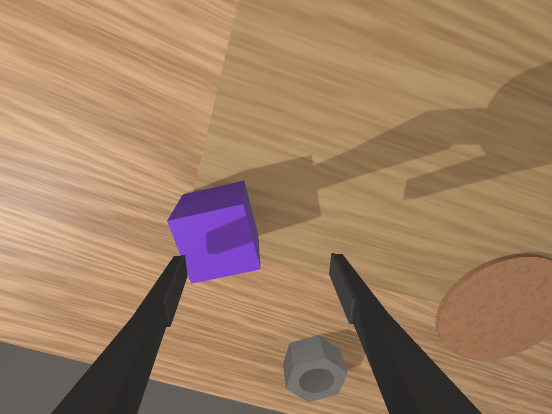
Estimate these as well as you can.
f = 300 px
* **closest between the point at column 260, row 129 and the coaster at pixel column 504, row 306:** The point at column 260, row 129
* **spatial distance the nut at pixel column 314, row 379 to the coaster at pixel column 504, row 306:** 5.6 inches
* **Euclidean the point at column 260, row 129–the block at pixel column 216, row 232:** 2.3 inches
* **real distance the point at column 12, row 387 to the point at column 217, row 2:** 20.6 inches
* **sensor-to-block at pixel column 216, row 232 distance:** 5.5 inches
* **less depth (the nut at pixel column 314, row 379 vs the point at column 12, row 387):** The nut at pixel column 314, row 379
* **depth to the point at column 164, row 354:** 8.4 inches
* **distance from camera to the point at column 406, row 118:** 6.5 inches
